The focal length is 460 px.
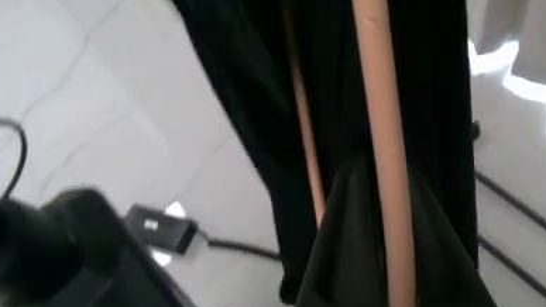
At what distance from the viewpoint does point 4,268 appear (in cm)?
41.4

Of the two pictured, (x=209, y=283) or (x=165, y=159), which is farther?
(x=165, y=159)

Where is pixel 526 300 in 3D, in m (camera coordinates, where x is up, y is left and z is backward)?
(-0.342, -0.588, -0.973)

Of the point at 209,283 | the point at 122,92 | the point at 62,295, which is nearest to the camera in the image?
the point at 62,295

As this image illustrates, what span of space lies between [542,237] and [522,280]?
0.127 metres

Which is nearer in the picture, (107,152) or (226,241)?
(226,241)

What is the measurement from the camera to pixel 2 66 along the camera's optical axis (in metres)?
2.012

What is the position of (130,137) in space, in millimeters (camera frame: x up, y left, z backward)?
(53, 464, -1592)

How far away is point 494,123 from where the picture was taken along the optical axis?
1246mm

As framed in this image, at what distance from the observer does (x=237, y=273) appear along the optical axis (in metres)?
1.229

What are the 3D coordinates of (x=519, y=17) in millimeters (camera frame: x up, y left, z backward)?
(368, -662, -1156)

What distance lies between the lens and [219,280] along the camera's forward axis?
1.236 metres

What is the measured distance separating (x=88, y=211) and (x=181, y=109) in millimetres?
1112

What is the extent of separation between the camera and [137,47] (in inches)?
71.43

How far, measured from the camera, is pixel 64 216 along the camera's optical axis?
491mm

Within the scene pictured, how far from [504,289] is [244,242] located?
0.679 m

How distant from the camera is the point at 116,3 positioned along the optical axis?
1.995 metres

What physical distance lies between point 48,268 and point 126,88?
135.5cm

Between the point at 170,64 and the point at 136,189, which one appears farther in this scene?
the point at 170,64

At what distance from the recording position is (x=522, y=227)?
106.8cm

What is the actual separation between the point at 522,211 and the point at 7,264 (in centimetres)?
109.3

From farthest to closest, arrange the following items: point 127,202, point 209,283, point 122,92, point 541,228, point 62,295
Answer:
1. point 122,92
2. point 127,202
3. point 209,283
4. point 541,228
5. point 62,295

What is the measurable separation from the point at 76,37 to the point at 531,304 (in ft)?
6.150
